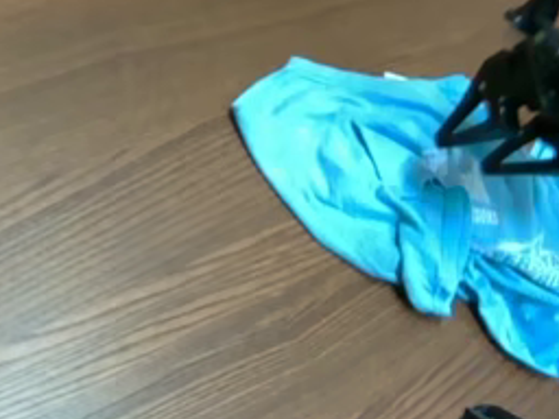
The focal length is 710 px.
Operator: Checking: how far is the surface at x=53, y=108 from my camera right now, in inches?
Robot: about 24.0 inches
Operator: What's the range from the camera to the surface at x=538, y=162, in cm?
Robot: about 61.2 centimetres
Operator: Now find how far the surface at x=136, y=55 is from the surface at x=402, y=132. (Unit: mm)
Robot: about 267 millimetres
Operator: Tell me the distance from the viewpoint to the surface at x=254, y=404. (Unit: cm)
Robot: about 55.7 centimetres
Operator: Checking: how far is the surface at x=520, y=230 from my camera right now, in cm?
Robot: about 68.3 centimetres
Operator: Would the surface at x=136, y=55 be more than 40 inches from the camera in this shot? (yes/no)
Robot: no
